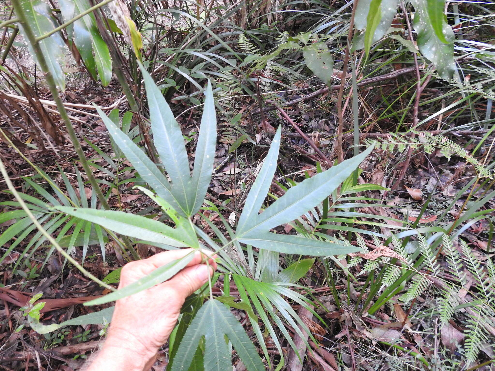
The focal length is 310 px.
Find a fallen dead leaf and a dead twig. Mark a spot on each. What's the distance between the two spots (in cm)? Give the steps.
Fallen dead leaf: pixel (378, 253), depth ≈ 65.6 cm
Dead twig: pixel (303, 134), depth ≈ 100.8 cm
Difference across the image ≈ 32.8 cm
Depth difference = 100.8 - 65.6 = 35.2 cm
Total distance = sqrt(difference across the image^2 + depth difference^2) = sqrt(32.8^2 + 35.2^2) = 48.1 cm
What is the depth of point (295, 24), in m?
1.469
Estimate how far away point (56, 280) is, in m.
1.021
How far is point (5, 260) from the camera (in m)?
1.058
